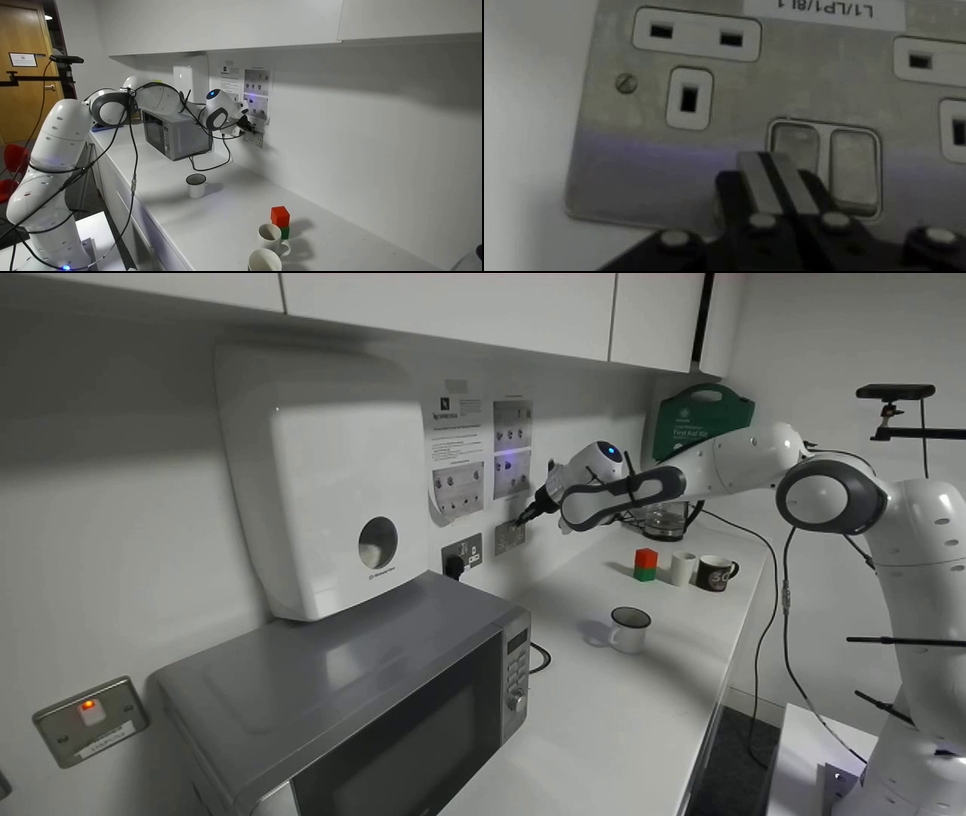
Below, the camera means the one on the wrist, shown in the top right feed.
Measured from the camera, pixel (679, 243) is 0.12 m away.
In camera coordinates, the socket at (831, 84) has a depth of 0.19 m.
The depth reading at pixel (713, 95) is 0.19 m.
